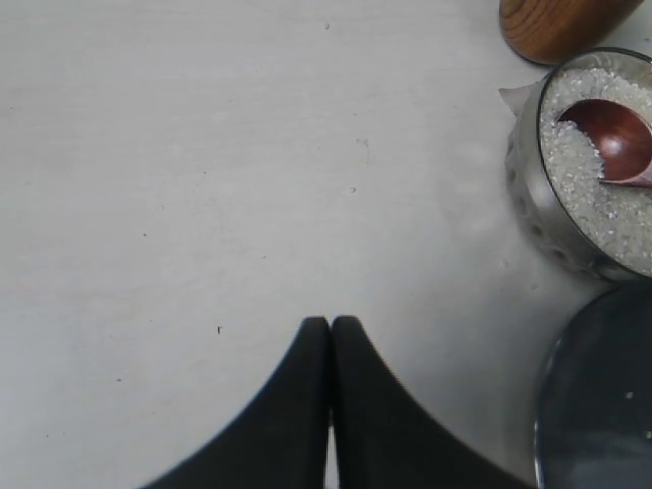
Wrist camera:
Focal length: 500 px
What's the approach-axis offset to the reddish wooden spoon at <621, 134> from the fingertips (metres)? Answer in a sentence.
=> Ignoring sideways offset, the reddish wooden spoon at <621, 134> is ahead of the fingertips along the tool axis by 0.198 metres.
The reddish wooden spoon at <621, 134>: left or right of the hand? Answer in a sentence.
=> For alignment with the reddish wooden spoon at <621, 134>, the direction of travel is right.
